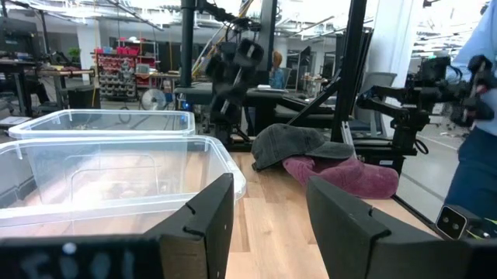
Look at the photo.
- If we want the gripper farther from the dark cap near (297, 142), do we nudge it right or left?
= left
- Looking at the picture, are the fingertips to the right or to the left of the maroon cap near (366, 180)?
= left
